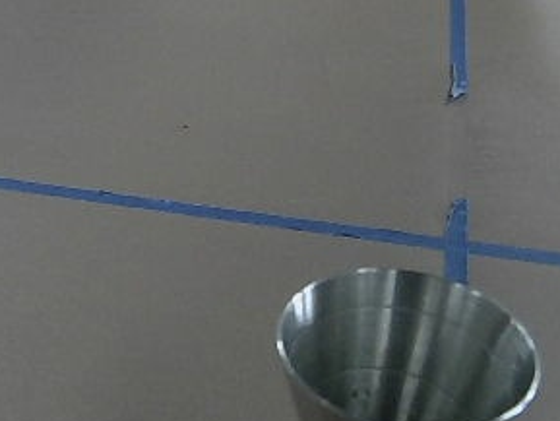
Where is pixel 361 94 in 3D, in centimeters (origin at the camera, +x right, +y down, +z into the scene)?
(4.7, -6.7, 54.6)

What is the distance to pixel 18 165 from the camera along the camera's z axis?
0.453 m

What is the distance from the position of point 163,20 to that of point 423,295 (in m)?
0.483

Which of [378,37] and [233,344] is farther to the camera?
[378,37]

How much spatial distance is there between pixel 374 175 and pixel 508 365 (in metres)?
0.297

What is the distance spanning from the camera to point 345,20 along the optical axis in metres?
0.644

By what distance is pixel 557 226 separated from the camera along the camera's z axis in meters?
0.436

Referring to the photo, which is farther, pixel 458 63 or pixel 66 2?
pixel 66 2

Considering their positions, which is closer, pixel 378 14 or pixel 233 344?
pixel 233 344

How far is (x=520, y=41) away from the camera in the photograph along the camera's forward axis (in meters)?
0.626

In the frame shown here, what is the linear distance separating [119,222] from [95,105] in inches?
4.86

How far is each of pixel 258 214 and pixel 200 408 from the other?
0.436 feet

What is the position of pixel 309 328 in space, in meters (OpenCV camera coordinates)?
(0.006, 0.023, 0.178)

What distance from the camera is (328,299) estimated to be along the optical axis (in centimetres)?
18.0

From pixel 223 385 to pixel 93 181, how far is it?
159 mm

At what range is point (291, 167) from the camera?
1.534 ft

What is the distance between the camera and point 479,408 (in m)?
0.176

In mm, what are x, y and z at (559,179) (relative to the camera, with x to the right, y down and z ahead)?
(138, -14, 474)

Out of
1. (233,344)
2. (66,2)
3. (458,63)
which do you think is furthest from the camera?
(66,2)

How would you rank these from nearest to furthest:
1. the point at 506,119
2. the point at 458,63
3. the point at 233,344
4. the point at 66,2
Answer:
1. the point at 233,344
2. the point at 506,119
3. the point at 458,63
4. the point at 66,2

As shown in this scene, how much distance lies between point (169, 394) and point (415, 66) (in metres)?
0.328

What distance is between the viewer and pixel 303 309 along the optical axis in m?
0.177

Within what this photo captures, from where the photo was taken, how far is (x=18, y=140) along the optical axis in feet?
1.557
